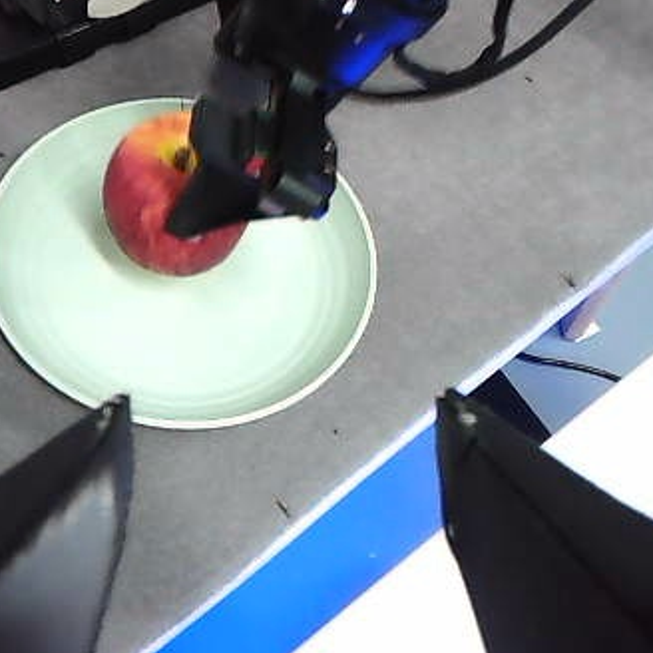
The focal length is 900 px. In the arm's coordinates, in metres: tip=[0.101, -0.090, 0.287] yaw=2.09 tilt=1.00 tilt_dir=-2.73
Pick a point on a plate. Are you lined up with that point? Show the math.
Plate: pixel (241, 361)
Going straight down, the gripper lands: below the picture
Error right in the picture ~ 0.022 m
Error up in the picture ~ 0.160 m
Picture right, in the arm's axes = (cos(yaw), sin(yaw)) = (cos(2.09), sin(2.09)) = (-0.496, 0.868)
Picture up, in the arm's axes = (-sin(yaw), cos(yaw)) = (-0.868, -0.496)
Move = error right * picture right + error up * picture up = 0.022 * (-0.496, 0.868) + 0.160 * (-0.868, -0.496) = (-0.150, -0.060) m
Goal = tip + move = (0.101, -0.090) + (-0.150, -0.060) = (-0.049, -0.150) m
Distance to move = sqrt((-0.150)**2 + (-0.060)**2) = 0.162 m
Lined up (within 0.02 m)? 0.162 >= 0.02, so no
